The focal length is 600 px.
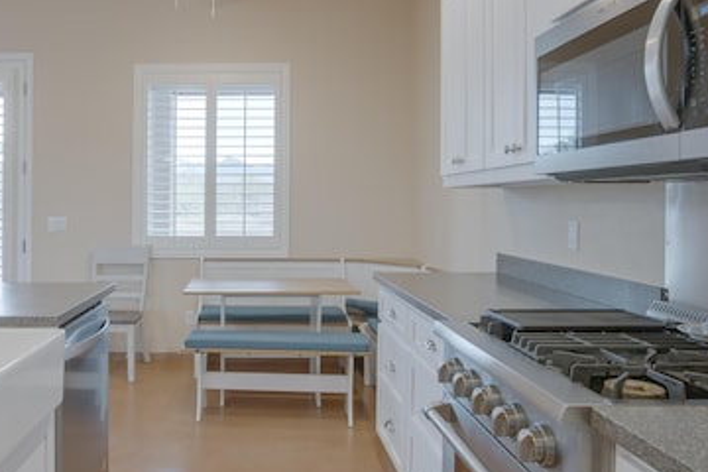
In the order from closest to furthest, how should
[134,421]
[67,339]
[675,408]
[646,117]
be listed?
[675,408]
[646,117]
[67,339]
[134,421]

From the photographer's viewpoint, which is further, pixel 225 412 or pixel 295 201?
pixel 295 201

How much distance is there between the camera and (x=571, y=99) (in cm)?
176

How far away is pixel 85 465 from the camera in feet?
6.64

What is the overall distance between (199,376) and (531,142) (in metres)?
2.29

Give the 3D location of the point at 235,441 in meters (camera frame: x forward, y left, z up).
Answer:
(3.16, 0.64, -1.09)

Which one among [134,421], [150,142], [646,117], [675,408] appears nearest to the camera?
[675,408]

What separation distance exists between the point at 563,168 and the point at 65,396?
5.38 ft

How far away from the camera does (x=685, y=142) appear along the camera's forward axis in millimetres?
1264

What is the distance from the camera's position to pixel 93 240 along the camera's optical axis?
15.5 feet

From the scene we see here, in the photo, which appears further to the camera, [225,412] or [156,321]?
[156,321]

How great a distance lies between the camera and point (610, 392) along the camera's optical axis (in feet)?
3.83

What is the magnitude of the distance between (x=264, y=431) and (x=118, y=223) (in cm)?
235

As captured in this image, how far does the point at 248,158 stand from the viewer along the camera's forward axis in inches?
191

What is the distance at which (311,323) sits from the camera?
3.88 meters

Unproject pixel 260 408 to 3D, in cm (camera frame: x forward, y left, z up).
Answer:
(369, 59, -106)

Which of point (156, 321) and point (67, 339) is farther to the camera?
point (156, 321)

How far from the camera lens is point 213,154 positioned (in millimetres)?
4797

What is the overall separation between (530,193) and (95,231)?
342cm

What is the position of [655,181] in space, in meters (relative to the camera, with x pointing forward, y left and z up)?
(1.96, -0.87, 0.16)

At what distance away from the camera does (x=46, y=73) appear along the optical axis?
4.60m

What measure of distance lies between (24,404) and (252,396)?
262cm

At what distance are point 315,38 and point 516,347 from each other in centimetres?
390
